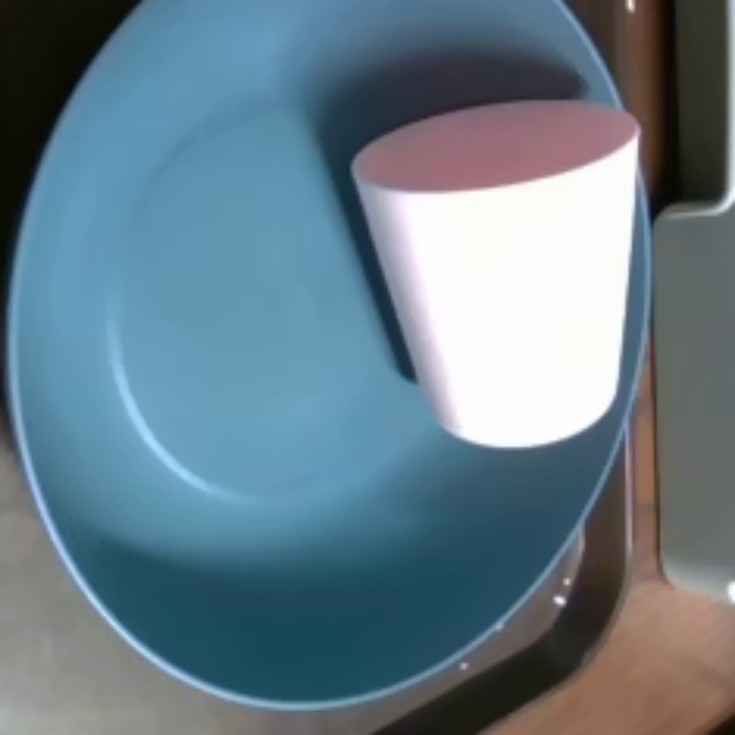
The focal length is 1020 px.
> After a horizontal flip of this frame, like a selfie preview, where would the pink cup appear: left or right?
Left
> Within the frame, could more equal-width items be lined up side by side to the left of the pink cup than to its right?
Yes
